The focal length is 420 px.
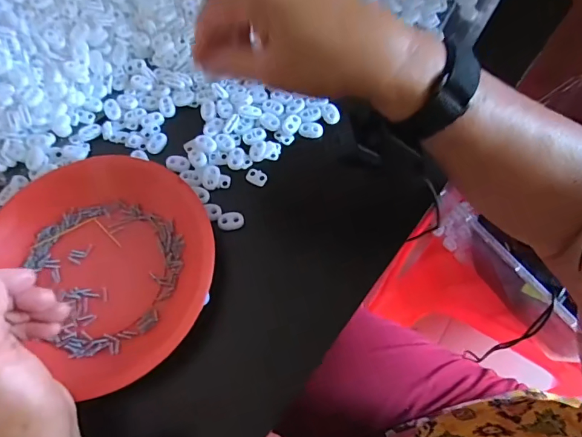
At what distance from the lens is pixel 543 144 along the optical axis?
262mm

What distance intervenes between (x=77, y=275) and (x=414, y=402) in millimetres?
312

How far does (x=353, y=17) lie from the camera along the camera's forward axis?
0.232 meters

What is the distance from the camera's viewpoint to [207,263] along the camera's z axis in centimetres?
33.1

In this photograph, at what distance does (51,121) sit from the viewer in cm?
40.0

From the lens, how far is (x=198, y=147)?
0.395 meters

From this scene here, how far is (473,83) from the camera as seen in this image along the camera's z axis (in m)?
0.244

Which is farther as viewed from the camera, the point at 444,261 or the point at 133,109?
the point at 444,261

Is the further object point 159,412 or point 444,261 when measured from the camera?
point 444,261

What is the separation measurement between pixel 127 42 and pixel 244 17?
9.90 inches

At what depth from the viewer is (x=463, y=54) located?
245mm

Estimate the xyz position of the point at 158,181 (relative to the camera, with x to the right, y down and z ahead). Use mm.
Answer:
(-115, -32, 365)

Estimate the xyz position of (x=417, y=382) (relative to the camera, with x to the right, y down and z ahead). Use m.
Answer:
(0.116, 0.150, 0.384)

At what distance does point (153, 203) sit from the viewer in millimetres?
371

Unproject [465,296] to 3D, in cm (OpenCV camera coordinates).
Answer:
(26.4, 11.8, 63.7)

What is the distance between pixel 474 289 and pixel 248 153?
42.3 centimetres

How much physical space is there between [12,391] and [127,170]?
7.91 inches

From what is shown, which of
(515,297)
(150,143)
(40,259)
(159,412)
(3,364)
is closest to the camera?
(3,364)

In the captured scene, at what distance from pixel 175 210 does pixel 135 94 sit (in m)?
0.147

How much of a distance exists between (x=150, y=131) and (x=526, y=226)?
34.1cm

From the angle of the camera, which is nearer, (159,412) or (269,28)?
(269,28)

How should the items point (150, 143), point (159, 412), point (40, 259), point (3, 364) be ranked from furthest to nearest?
point (150, 143) → point (40, 259) → point (159, 412) → point (3, 364)

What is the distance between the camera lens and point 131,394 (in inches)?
12.98
